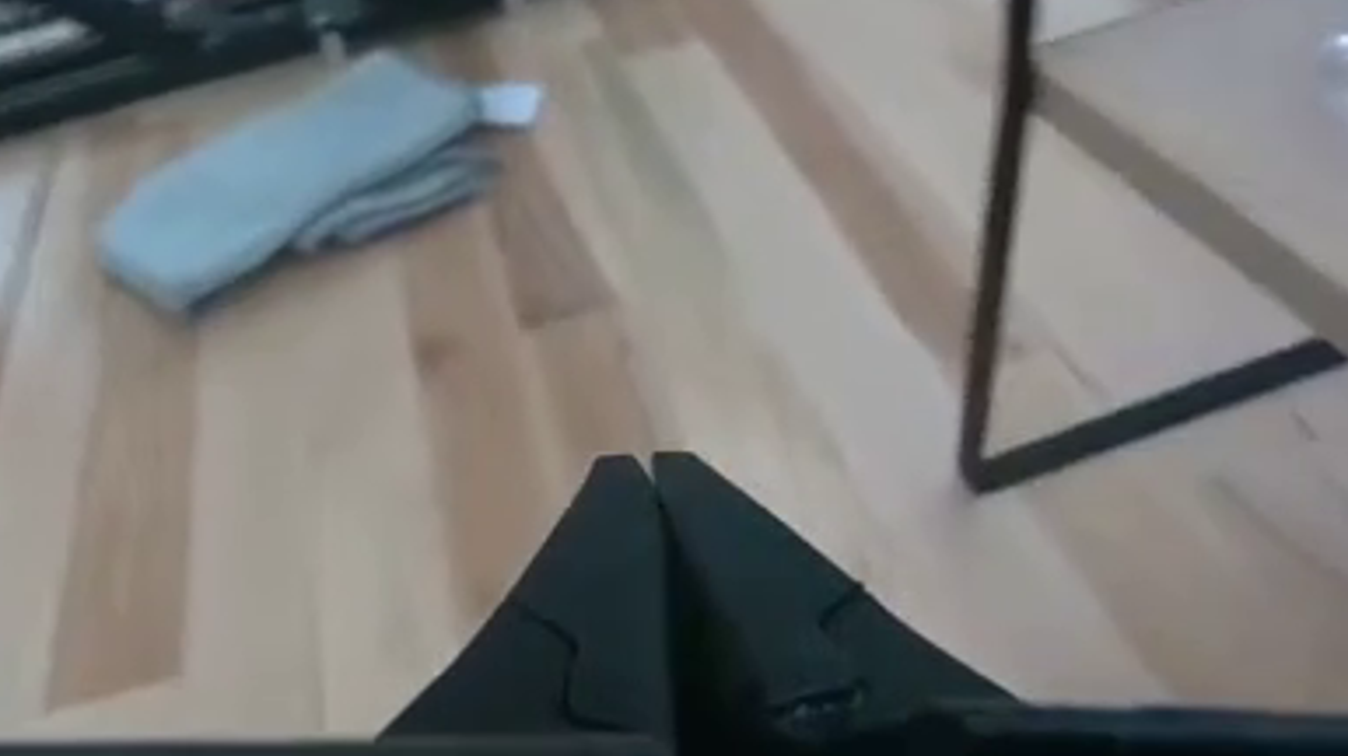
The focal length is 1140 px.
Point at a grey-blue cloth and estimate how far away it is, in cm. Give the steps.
Position in the image: (341, 169)
Opposite edges: (99, 256), (476, 105)
Apparent size = sqrt((476 - 99)^2 + (256 - 105)^2) = 406 px
Real size ≈ 18.7 cm
Distance = focal length * real size / apparent size = 1140 * 18.7 / 406 = 52.5 cm
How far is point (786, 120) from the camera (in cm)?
51.4
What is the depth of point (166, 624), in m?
0.37
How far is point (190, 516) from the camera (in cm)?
40.4
